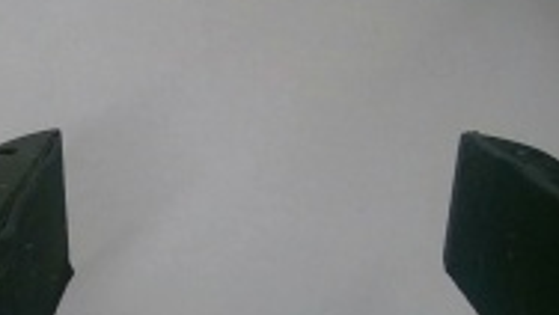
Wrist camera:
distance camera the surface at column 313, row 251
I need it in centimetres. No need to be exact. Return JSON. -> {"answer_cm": 19}
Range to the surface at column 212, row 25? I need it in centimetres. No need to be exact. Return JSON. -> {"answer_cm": 21}
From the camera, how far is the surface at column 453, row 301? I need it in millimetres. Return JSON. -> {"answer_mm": 210}
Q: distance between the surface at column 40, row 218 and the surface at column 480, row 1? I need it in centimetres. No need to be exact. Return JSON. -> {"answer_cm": 26}
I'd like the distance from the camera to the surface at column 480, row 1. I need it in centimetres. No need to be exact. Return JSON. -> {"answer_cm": 30}
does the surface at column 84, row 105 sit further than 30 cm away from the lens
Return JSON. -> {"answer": false}
